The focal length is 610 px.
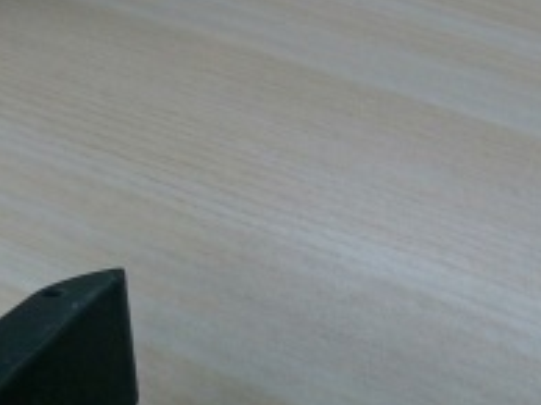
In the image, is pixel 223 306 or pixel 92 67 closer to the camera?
pixel 223 306

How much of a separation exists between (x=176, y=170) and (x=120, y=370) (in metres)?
0.07

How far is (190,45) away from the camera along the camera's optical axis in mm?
167

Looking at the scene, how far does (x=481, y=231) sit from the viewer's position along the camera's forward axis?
0.403 ft

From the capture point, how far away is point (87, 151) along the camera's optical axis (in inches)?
5.79

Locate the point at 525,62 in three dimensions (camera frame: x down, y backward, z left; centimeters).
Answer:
(-3.7, -15.2, -6.6)

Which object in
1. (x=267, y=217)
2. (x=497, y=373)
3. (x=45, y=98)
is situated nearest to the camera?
(x=497, y=373)

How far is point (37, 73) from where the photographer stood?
0.542 ft

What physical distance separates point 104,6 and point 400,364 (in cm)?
13.0

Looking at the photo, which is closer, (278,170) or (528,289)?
(528,289)

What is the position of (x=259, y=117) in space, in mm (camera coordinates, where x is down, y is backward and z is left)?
(-20, -149, 2)

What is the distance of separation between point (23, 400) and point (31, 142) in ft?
0.32

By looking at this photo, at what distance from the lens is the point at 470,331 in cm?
11.0

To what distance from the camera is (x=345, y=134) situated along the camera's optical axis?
14.3cm

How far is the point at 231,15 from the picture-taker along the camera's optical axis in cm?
17.3

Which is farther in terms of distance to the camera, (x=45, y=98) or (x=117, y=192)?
(x=45, y=98)

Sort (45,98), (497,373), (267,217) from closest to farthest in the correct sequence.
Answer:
(497,373)
(267,217)
(45,98)

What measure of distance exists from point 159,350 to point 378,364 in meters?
0.04

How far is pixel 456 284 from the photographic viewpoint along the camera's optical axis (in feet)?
0.38

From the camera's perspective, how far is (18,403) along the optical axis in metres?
0.06

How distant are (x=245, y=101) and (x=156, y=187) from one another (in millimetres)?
32

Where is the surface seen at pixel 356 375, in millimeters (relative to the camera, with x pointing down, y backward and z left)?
(32, -107, -16)
